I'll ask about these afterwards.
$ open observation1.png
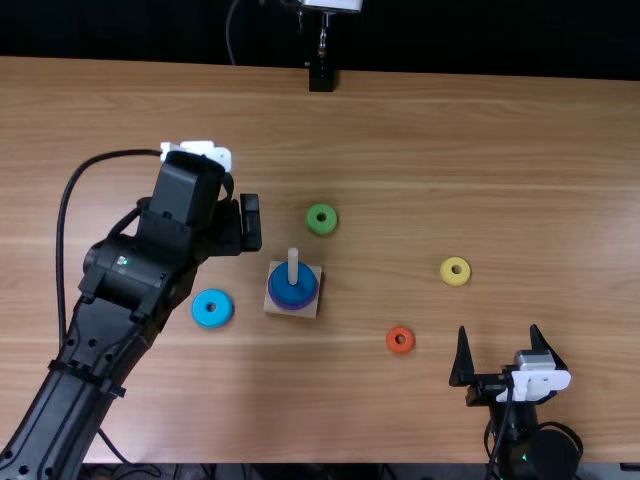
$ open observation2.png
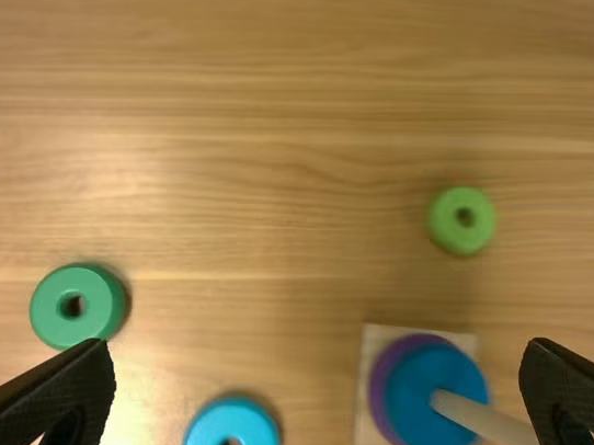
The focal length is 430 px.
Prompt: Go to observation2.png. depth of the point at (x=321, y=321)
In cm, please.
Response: 31.8 cm.

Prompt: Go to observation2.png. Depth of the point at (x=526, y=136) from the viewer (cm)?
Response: 37.0 cm.

